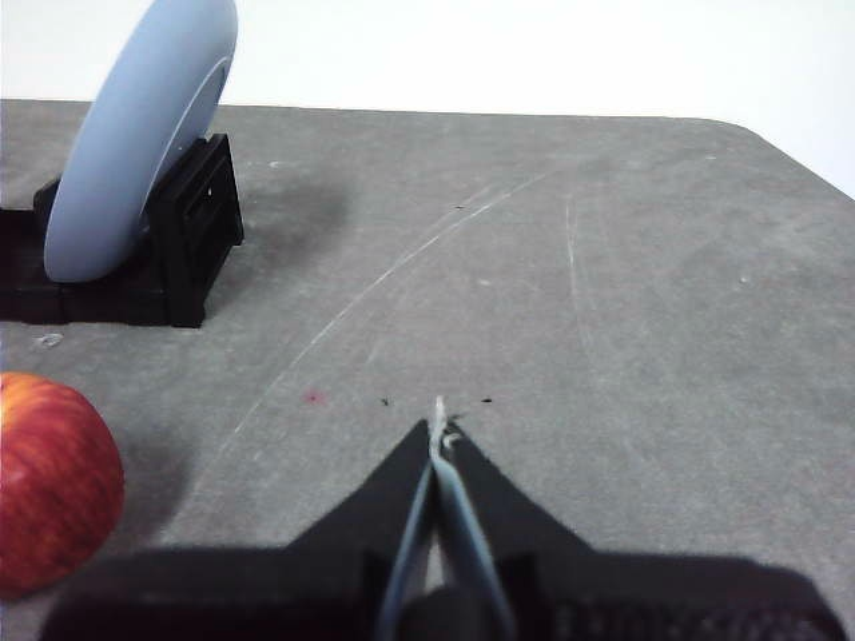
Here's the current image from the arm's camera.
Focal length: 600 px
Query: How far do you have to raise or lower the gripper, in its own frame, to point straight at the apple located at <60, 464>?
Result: Move 4.2 cm down.
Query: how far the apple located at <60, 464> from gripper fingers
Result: That's about 13.7 cm.
